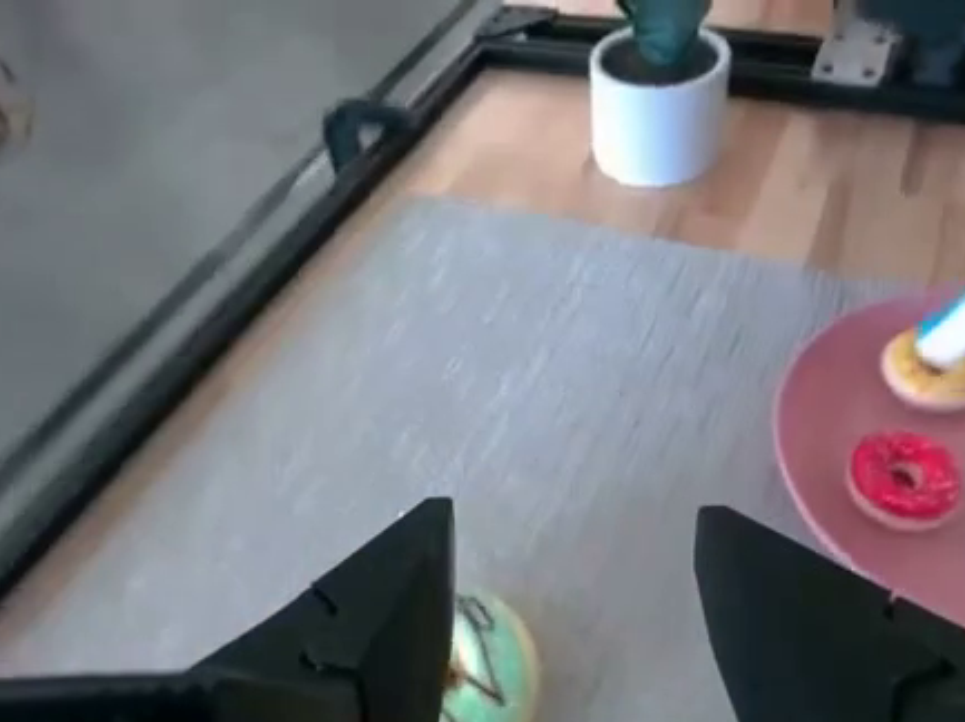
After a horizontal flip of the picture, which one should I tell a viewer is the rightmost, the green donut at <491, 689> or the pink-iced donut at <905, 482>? the green donut
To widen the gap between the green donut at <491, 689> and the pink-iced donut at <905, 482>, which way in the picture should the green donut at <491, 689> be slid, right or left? left
